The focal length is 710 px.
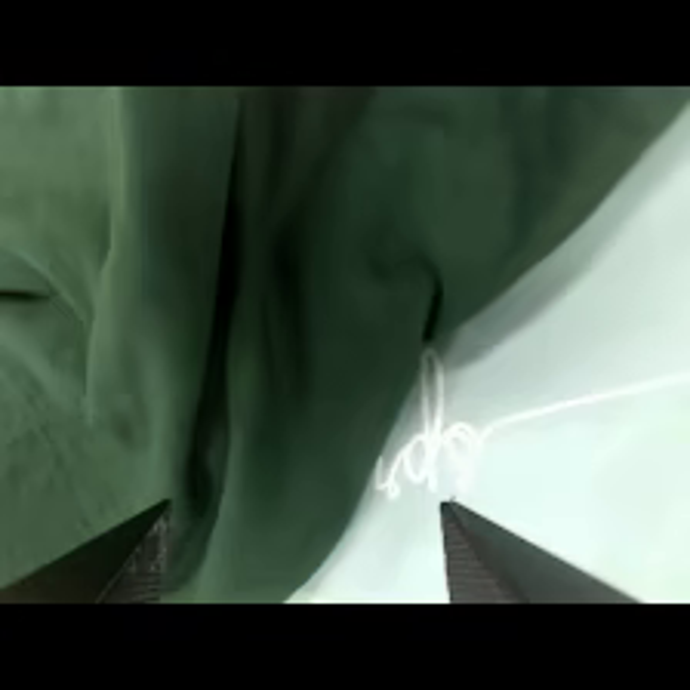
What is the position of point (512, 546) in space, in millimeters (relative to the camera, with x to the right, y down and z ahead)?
(48, 37, 160)

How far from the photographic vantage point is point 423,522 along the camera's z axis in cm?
24.0

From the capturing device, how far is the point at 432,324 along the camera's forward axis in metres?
0.214

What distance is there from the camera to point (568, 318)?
0.190 metres

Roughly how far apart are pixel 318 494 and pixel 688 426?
11.8cm

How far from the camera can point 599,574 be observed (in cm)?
20.6

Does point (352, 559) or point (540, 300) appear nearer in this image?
point (540, 300)

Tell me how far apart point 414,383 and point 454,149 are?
71 mm

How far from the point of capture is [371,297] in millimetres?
217

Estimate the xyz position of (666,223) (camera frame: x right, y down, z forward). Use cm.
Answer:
(8.8, -3.8, 16.9)

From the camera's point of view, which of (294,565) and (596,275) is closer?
(596,275)

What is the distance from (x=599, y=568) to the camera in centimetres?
20.6

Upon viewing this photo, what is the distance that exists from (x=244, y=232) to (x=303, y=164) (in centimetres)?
2.8

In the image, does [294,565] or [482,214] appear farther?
[294,565]

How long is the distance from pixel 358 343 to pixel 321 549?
0.087m

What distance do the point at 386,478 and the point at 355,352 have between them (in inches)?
1.95

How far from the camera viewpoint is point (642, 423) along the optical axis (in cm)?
18.6

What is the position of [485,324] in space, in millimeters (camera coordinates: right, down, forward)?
(54, -17, 206)

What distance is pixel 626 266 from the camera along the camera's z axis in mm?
177

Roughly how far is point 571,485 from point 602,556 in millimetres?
23

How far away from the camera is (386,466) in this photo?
0.244 metres
